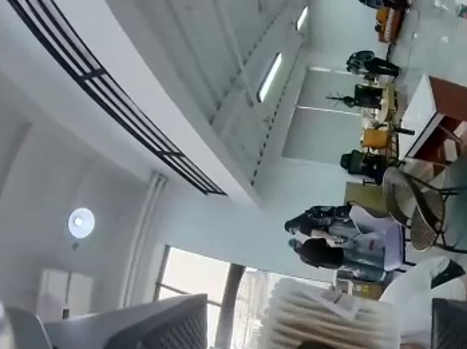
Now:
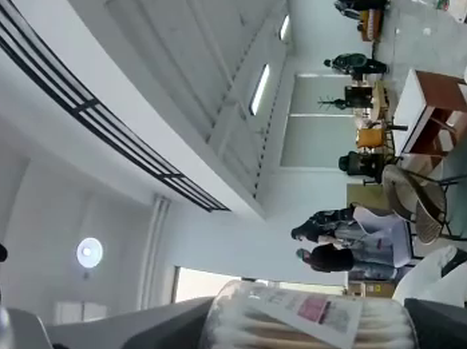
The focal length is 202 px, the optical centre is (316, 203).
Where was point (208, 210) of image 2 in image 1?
[204, 192]
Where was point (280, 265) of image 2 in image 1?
[270, 255]
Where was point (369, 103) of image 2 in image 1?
[378, 104]
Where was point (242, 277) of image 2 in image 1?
[232, 263]
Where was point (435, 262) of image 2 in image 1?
[427, 271]
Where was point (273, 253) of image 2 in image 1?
[265, 242]
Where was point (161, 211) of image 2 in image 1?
[157, 189]
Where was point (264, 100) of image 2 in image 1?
[272, 89]
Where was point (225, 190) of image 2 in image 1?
[223, 174]
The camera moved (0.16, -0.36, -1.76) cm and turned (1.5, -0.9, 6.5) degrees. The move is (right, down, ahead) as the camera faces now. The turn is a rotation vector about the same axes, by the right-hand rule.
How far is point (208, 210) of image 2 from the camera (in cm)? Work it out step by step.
Match in image 1: (204, 192)
Lens distortion: too large to triangulate
Depth ≈ 425.2 cm
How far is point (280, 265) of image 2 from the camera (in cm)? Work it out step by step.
Match in image 1: (270, 255)
Lens distortion: small
Without the rotation = (270, 255) rotated by (-1.5, 0.9, -6.5) degrees = (279, 265)
Shift in x = 279 - 280 = -1 px, too small to triangulate
Depth ≈ 392.8 cm
